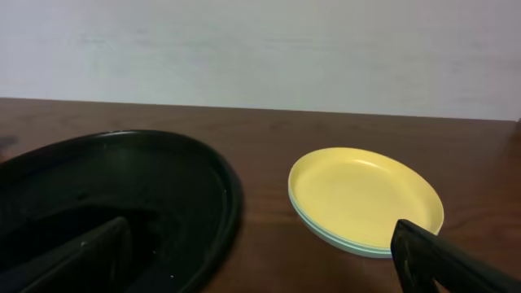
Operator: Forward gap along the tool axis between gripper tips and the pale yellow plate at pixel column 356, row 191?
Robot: roughly 0.233 metres
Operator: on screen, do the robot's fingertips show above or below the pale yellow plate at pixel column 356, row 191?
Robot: below
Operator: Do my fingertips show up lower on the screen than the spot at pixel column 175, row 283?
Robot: no
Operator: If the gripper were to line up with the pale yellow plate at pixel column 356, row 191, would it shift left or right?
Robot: right
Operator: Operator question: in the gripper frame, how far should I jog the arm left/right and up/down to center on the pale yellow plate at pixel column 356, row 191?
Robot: right by 0.135 metres, down by 0.138 metres
